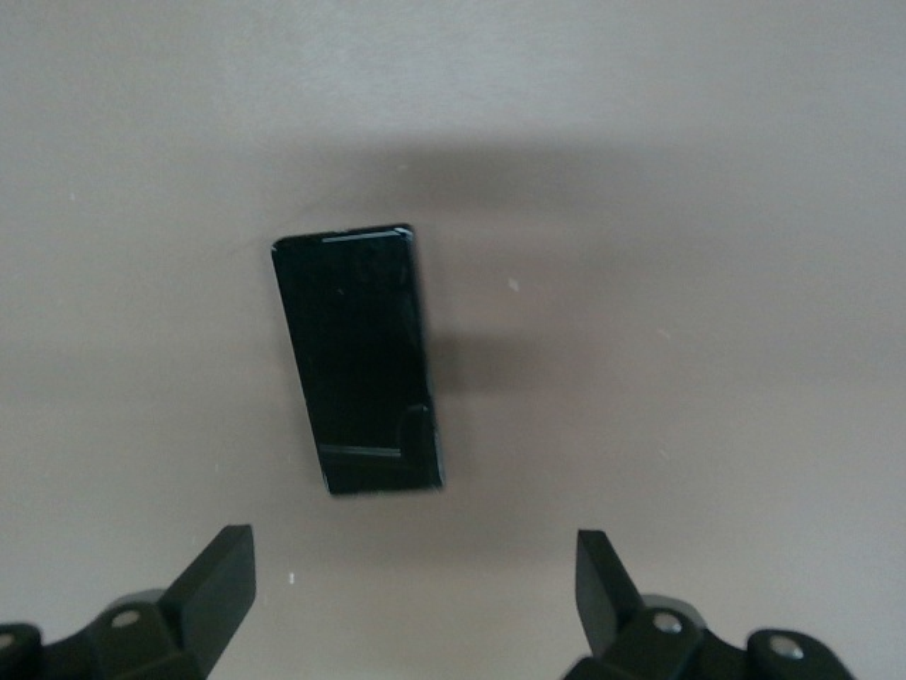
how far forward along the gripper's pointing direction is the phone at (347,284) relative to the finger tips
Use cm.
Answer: Estimated 12.6 cm.
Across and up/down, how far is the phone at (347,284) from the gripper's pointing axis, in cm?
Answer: Move the gripper 4.4 cm left and 7.5 cm up.
